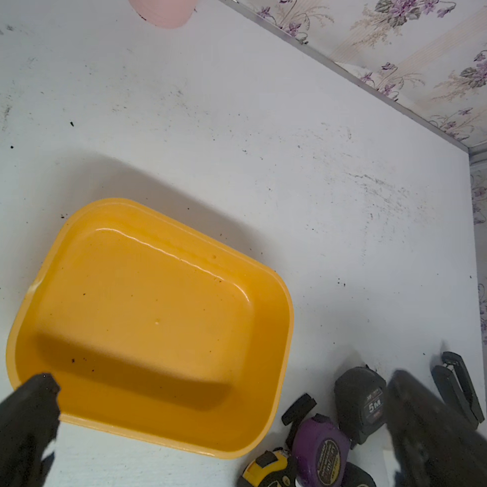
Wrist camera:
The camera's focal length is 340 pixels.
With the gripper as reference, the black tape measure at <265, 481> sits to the right.
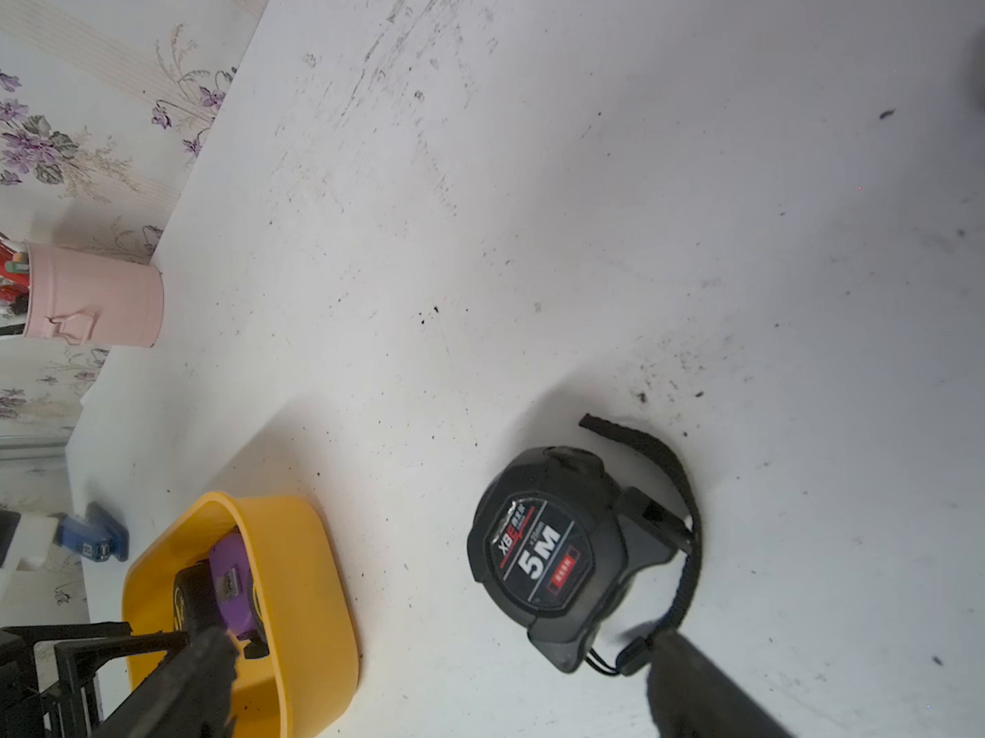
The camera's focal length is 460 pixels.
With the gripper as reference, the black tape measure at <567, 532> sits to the right.
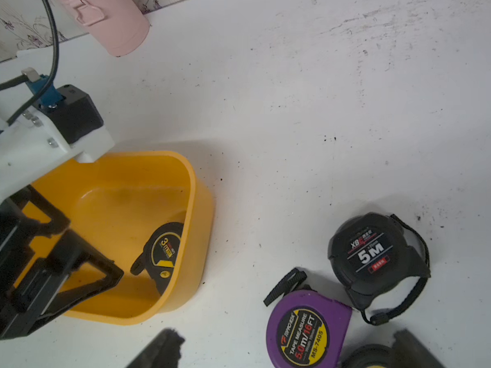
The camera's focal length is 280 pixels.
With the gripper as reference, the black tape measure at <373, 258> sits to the right.
